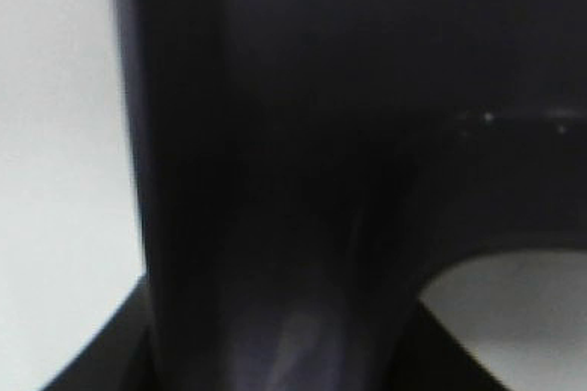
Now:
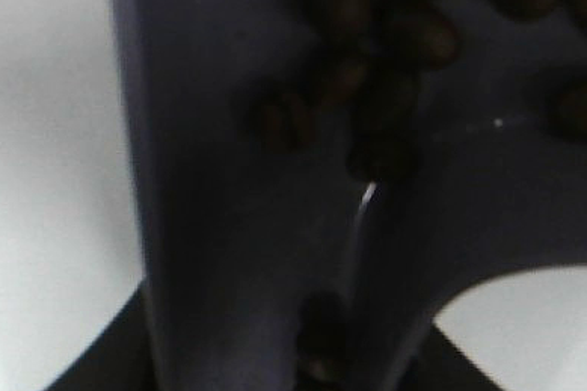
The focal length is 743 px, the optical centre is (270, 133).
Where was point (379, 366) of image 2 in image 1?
on the gripper
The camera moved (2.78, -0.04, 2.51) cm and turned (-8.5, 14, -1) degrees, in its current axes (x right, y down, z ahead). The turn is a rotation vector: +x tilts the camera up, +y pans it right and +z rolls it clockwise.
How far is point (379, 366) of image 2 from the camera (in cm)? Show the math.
In image 1: it moves with the camera, so can't triangulate
Estimated depth ≈ 10.1 cm
